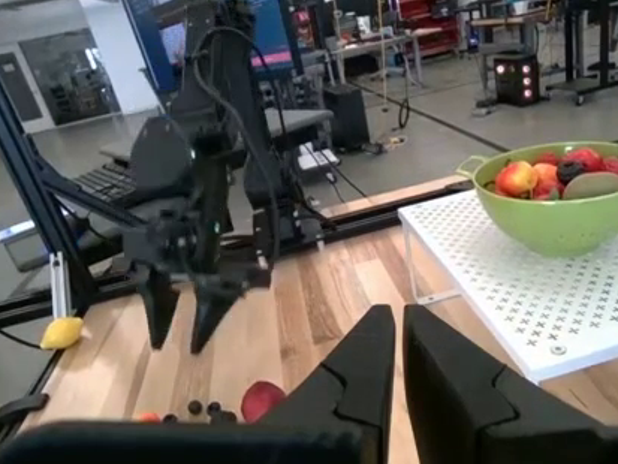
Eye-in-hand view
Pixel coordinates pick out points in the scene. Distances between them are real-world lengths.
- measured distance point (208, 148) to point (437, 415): 48.5 cm.
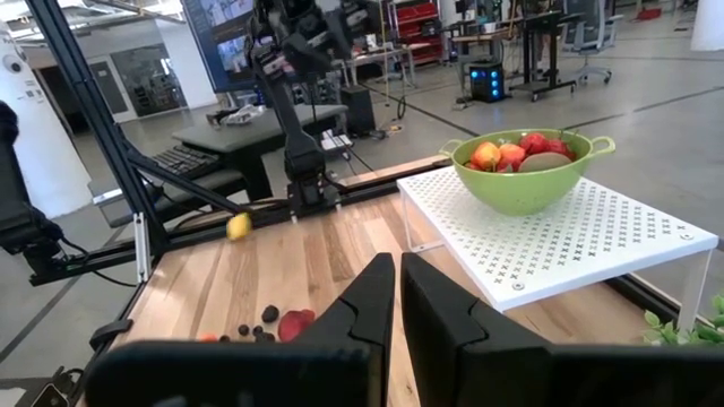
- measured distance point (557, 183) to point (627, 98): 411.1 cm.
